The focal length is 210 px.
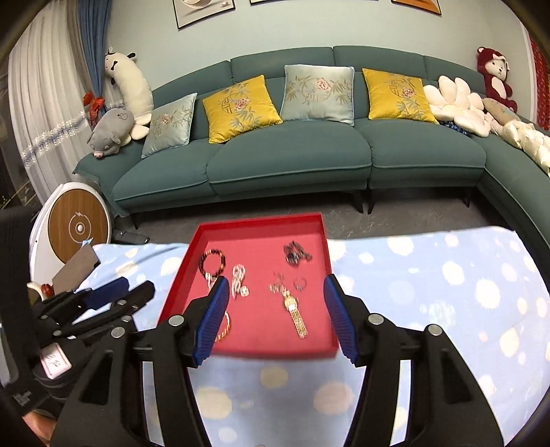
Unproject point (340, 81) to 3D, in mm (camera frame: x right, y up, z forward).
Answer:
(364, 784, 943)

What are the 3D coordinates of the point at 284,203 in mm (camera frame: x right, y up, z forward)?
(49, 108, 1180)

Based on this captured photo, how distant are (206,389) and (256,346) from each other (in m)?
0.10

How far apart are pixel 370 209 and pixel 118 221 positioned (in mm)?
1813

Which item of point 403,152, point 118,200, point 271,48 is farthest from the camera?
point 271,48

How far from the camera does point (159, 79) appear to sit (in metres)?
1.27

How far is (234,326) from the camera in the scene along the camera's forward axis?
278 mm

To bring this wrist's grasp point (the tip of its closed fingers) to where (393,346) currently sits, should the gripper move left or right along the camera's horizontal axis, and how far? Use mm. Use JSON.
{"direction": "right", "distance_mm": 41}

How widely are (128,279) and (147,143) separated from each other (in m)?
1.18

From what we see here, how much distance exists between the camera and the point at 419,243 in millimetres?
325

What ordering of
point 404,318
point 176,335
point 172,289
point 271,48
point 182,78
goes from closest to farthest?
point 176,335, point 404,318, point 172,289, point 271,48, point 182,78

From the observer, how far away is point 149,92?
129.8 centimetres

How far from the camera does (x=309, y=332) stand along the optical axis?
0.25m

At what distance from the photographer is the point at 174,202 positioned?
100.0cm

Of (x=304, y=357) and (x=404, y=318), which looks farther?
(x=404, y=318)

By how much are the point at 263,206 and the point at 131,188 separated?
30.38 inches

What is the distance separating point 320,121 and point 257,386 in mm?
1144

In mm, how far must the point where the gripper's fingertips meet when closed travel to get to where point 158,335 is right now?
80

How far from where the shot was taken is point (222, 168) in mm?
869

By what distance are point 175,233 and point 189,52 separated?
4.549ft

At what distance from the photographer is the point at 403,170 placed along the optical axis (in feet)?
2.41

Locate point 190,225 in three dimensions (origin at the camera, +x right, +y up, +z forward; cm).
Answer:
(-50.2, -1.4, 118.7)

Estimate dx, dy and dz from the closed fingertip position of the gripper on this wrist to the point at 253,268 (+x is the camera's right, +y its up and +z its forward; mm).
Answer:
(-39, -42, 230)

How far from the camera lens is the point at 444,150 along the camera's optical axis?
0.67 meters

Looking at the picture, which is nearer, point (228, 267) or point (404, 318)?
point (404, 318)

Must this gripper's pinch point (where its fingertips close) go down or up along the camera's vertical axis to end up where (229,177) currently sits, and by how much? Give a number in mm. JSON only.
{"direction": "up", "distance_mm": 230}

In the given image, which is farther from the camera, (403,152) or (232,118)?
(232,118)
